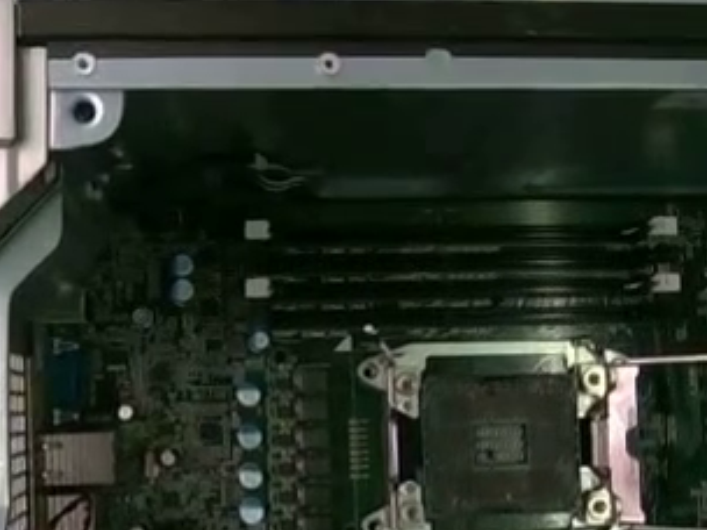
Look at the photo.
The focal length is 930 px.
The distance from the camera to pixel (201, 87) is 18.9 centimeters.
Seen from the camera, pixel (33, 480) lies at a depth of 27.9 centimeters.
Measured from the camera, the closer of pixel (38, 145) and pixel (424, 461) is pixel (38, 145).
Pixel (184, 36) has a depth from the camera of 18.9 centimeters.
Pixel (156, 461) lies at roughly 31.7 centimeters from the camera.
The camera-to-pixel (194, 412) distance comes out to 32.4 centimeters.
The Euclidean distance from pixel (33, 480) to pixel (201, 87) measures 15.3 centimeters.
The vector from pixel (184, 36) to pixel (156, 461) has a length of 17.6 centimeters.
